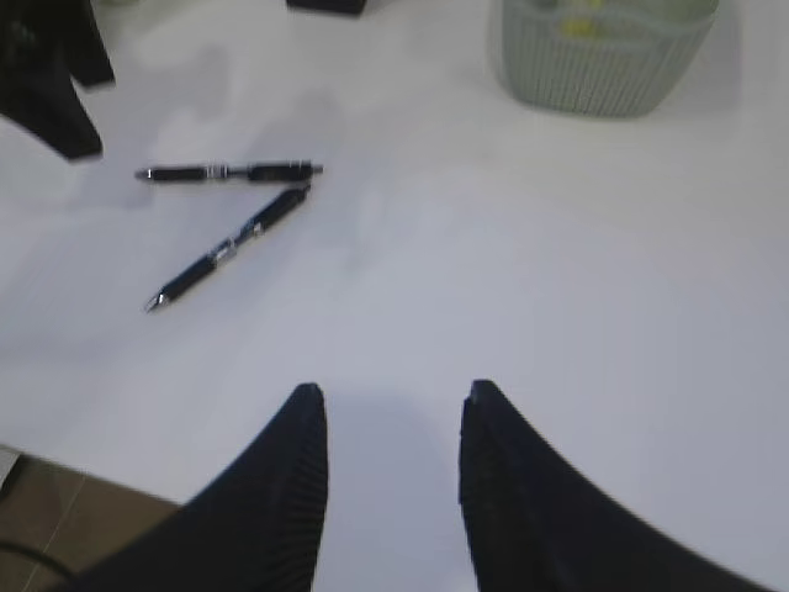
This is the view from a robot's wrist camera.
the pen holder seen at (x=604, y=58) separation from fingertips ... 0.390 m
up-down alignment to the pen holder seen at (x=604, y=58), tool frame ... up: 0.032 m
